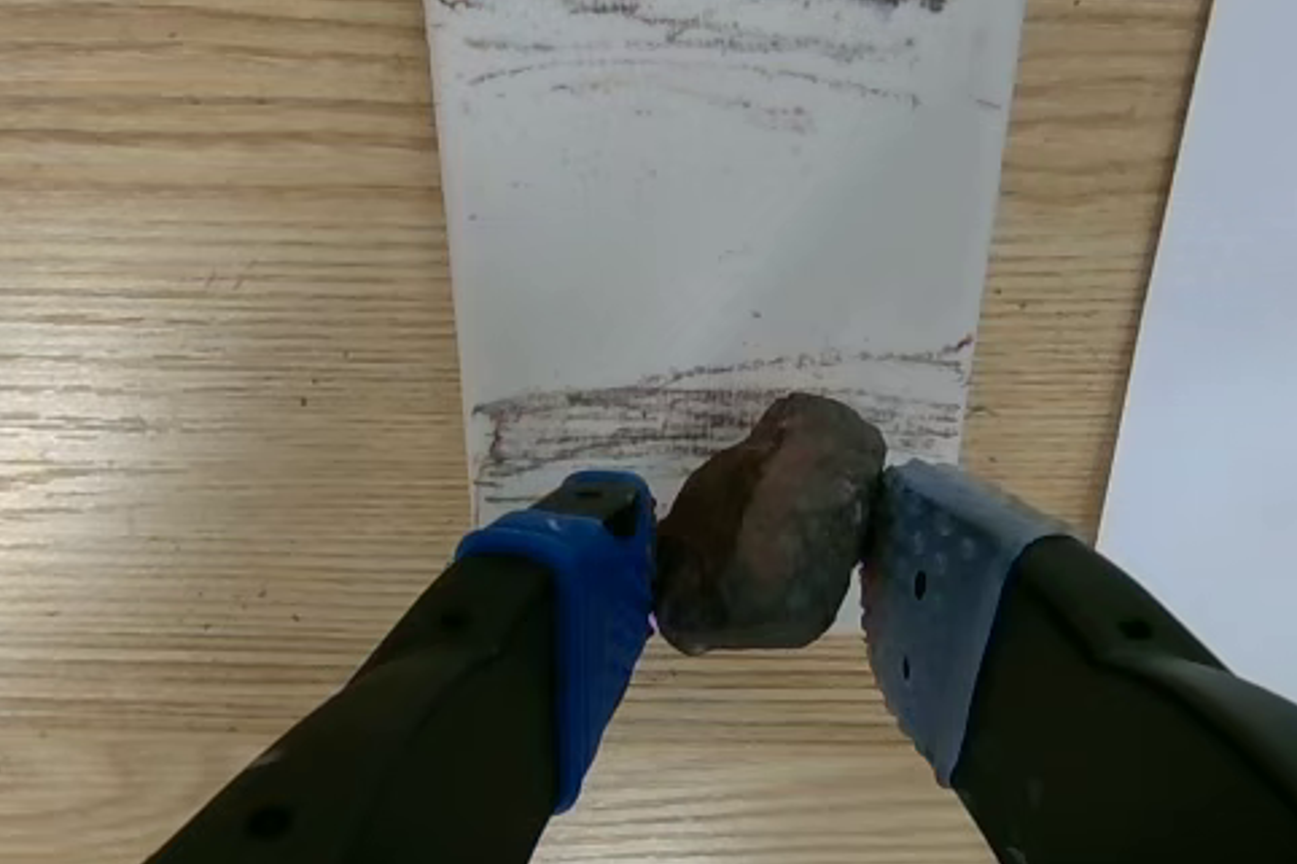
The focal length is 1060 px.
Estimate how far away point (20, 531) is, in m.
0.15
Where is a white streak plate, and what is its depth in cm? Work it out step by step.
Location: (722, 168)
Endpoints: (445, 184), (999, 184)
Span in the image = 999 - 445 = 554 px
Physical span ~ 6.2 cm
Depth = focal length * physical span / span in the image = 1060 * 6.2 / 554 = 11.9 cm
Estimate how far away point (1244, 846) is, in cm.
7.9
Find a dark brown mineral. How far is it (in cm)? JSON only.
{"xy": [770, 526], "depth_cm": 12.6}
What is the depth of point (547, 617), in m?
0.11
